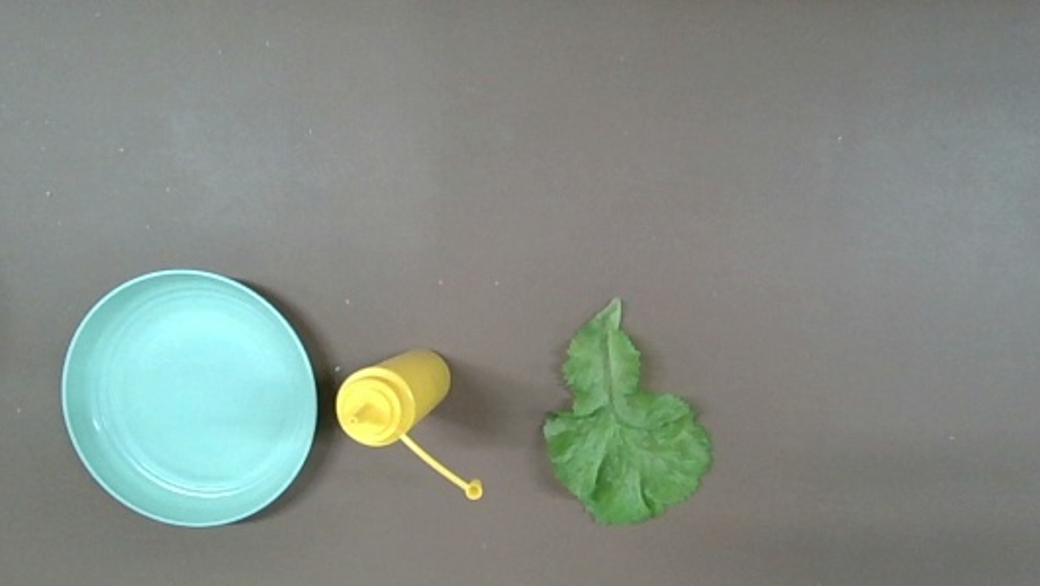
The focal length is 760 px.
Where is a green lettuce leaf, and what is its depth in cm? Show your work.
Position in the image: (625, 432)
Edge pixels: (565, 355), (668, 508)
Size in the image = √((668 − 565)² + (508 − 355)²) = 184 px
Real size ≈ 14.3 cm
Distance = focal length × real size ÷ size in the image = 760 × 14.3 ÷ 184 = 59.1 cm
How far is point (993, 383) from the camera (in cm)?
57.5
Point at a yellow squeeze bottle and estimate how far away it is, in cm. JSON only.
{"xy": [394, 398], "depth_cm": 44.2}
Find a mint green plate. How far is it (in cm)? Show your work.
Position in the image: (190, 394)
Edge pixels: (61, 398), (316, 398)
Size in the image = 316 − 61 = 255 px
Real size ≈ 19.8 cm
Distance = focal length × real size ÷ size in the image = 760 × 19.8 ÷ 255 = 59.0 cm
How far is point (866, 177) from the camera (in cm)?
56.2
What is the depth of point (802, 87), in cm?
55.7
